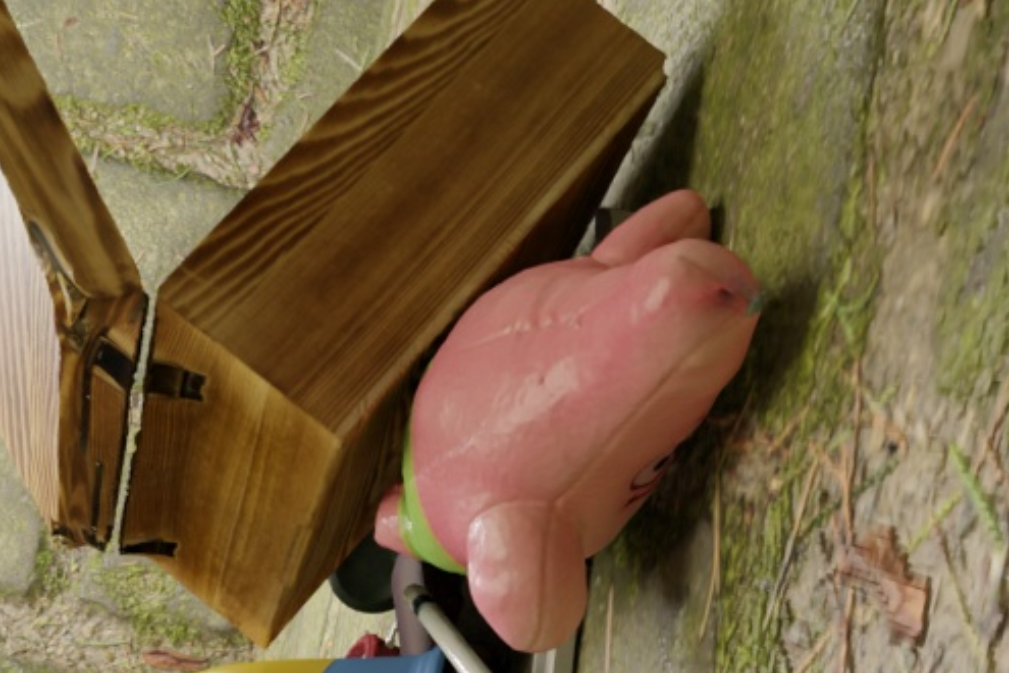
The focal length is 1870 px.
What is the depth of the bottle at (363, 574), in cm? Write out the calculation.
Edges: (371, 534), (371, 614)
Physical span: about 5.1 cm
Span in the image = 614 - 534 = 80 px
Depth = focal length * physical span / span in the image = 1870 * 5.1 / 80 = 119.2 cm
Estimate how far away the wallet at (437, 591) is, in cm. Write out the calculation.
Edges: (411, 556), (411, 655)
Physical span: about 4.9 cm
Span in the image = 655 - 556 = 99 px
Depth = focal length * physical span / span in the image = 1870 * 4.9 / 99 = 92.6 cm
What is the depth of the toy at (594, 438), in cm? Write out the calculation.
Edges: (694, 190), (457, 570)
Physical span: about 16.1 cm
Span in the image = sqrt((694 - 457)^2 + (570 - 190)^2) = 448 px
Depth = focal length * physical span / span in the image = 1870 * 16.1 / 448 = 67.2 cm
